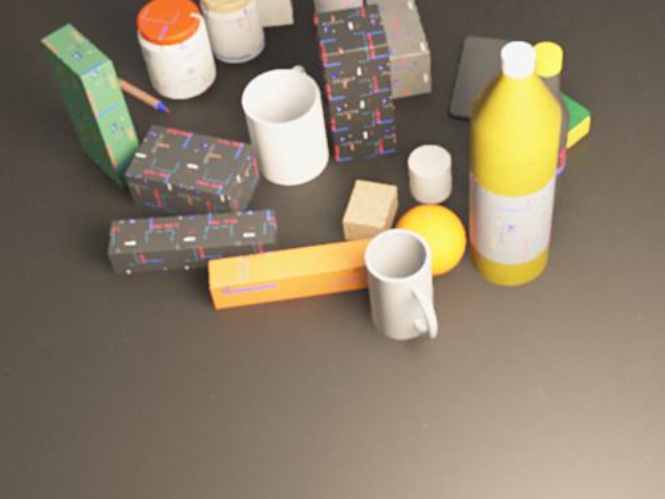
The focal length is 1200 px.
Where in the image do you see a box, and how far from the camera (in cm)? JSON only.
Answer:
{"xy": [290, 274], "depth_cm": 130.2}

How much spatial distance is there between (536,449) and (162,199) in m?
0.516

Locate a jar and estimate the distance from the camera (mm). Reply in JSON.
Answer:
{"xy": [175, 47], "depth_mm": 1457}

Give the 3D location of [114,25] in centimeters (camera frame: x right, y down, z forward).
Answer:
(-28.6, -29.5, 161.8)

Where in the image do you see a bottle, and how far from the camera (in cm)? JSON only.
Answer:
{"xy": [513, 170], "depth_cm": 116.0}

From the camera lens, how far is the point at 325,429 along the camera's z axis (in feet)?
4.046

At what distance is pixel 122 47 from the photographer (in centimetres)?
159.2

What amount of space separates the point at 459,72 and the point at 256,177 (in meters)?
0.295

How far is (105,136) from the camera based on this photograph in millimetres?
1378

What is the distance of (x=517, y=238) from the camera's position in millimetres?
1247

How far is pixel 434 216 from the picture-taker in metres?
1.292

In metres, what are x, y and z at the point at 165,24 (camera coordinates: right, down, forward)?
(-0.199, -0.269, 1.458)

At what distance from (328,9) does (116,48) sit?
295 mm

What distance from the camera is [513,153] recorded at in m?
1.139

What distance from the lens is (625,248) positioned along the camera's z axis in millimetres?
1332

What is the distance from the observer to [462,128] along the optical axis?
1460 mm
